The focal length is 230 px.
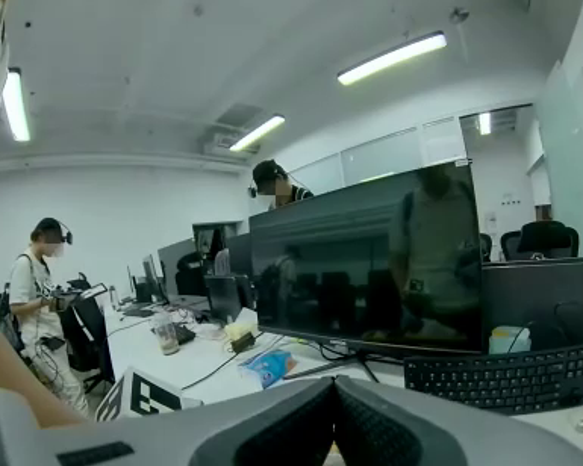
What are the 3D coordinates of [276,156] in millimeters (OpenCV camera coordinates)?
(-300, -1407, 4221)

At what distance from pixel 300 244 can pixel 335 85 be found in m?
3.67

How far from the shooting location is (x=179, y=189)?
426.7 cm

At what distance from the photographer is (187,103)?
11.014 feet

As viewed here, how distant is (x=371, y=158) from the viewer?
117.67 inches

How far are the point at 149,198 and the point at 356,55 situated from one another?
3.98m

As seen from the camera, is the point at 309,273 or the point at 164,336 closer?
the point at 309,273

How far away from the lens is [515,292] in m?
0.30

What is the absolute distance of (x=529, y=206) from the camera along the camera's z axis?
6.024 ft

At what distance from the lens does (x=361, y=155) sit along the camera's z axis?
309.9 cm

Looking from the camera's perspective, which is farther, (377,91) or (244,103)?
(244,103)

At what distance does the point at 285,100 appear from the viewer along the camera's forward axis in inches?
147.40

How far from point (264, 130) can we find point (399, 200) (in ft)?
10.96

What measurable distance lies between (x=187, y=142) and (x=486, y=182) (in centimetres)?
492.3

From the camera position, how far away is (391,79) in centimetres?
266.6

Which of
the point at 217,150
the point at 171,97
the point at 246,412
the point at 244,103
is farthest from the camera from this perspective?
the point at 217,150

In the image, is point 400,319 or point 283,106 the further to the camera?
point 283,106

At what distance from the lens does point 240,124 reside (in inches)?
168.29

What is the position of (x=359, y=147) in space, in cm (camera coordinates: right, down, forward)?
(93.2, -124.3, 310.2)

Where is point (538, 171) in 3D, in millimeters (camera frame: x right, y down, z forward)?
(2774, -837, 1700)

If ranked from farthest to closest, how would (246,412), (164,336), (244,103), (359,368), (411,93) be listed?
1. (244,103)
2. (411,93)
3. (164,336)
4. (359,368)
5. (246,412)

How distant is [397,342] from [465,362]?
0.14m

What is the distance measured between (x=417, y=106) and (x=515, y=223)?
75.97 inches
